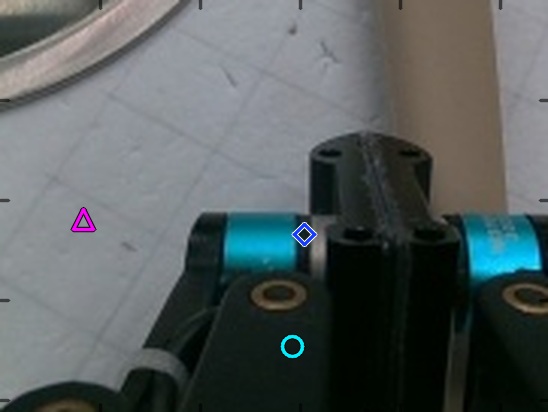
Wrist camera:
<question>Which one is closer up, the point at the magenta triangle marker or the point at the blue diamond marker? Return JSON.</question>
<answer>{"result": "point at the blue diamond marker"}</answer>
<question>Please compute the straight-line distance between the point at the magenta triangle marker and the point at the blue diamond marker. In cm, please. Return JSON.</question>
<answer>{"result_cm": 5.9}</answer>
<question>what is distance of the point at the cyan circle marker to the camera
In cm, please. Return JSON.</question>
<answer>{"result_cm": 6.0}</answer>
